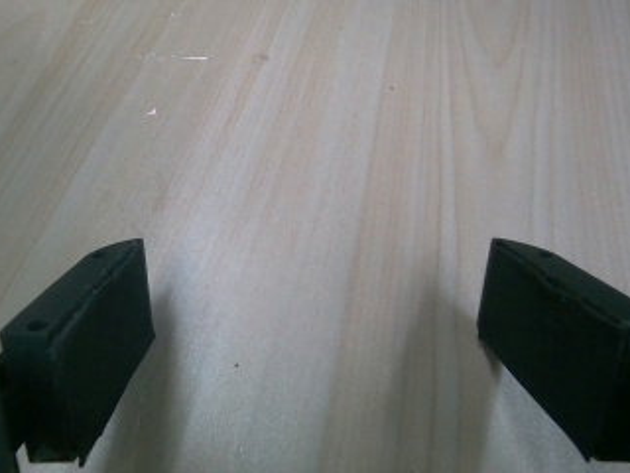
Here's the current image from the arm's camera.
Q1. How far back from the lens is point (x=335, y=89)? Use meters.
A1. 0.14 m

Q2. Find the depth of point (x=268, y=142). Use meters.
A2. 0.13 m

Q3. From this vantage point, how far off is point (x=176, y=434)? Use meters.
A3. 0.09 m

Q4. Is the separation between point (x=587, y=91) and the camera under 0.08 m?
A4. No

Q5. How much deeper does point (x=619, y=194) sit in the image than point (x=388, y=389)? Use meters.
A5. 0.03 m

